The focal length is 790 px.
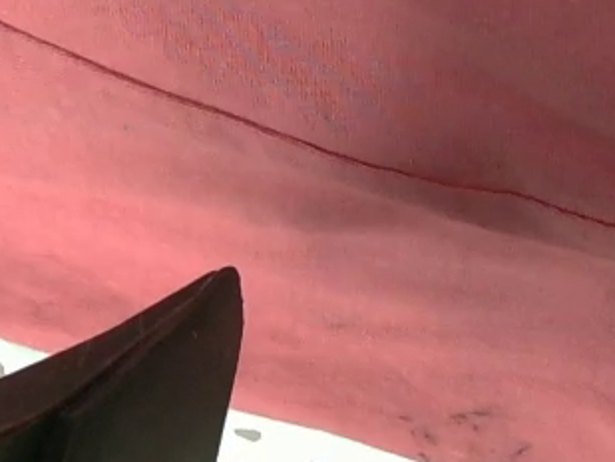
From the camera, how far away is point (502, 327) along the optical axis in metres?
0.16

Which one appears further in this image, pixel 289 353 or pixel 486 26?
pixel 289 353

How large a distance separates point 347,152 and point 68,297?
10.5 cm

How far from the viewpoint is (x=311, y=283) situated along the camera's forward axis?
174 millimetres

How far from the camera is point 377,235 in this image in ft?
0.51

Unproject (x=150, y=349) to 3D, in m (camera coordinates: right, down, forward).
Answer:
(-0.020, 0.015, 0.108)

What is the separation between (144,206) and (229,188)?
2.5 centimetres

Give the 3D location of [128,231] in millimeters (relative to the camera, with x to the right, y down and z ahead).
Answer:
(-40, 0, 188)

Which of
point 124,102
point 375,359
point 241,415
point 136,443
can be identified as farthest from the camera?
point 241,415

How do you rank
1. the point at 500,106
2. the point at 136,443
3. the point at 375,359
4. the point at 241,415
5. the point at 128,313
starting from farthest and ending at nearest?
the point at 241,415 > the point at 128,313 > the point at 375,359 > the point at 500,106 > the point at 136,443

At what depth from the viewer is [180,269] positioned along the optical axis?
0.19 meters

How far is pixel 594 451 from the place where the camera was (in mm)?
178

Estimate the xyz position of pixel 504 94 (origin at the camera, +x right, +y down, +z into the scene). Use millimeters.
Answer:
(32, -22, 123)

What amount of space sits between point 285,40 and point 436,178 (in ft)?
0.12

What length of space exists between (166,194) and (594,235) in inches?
3.52

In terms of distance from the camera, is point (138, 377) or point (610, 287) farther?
point (610, 287)

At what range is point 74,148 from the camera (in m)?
0.17

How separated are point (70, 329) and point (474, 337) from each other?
0.12 meters

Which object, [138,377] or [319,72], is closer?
[138,377]

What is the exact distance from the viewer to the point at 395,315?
170 mm

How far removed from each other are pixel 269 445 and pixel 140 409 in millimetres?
153

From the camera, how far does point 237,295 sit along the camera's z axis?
5.95 inches

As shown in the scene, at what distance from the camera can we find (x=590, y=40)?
0.11 metres
